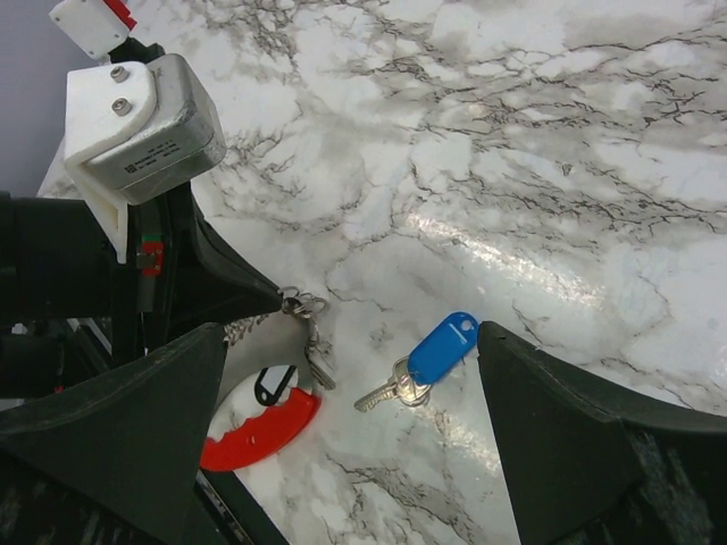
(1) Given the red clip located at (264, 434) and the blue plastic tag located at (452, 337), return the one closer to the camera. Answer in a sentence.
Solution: In this photo, of the red clip located at (264, 434) and the blue plastic tag located at (452, 337), the one closer to the camera is the blue plastic tag.
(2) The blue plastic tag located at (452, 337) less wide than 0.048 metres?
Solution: yes
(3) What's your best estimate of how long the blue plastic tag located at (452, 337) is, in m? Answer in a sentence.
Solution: The length of the blue plastic tag located at (452, 337) is about 0.047 metres.
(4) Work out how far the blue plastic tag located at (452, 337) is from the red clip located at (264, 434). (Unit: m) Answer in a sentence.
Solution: The blue plastic tag located at (452, 337) and the red clip located at (264, 434) are 0.146 metres apart.
